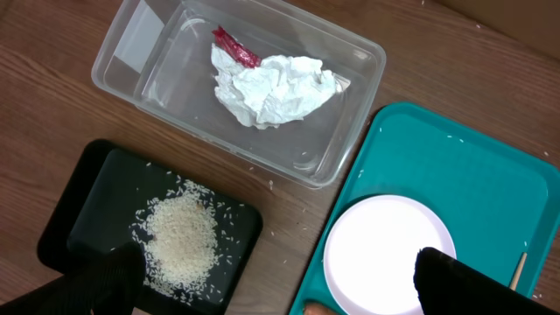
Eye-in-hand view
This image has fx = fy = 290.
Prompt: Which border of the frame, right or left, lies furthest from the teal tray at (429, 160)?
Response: left

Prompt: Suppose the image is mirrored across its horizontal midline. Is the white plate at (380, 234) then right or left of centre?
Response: right

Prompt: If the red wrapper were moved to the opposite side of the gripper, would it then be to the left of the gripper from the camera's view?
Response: no

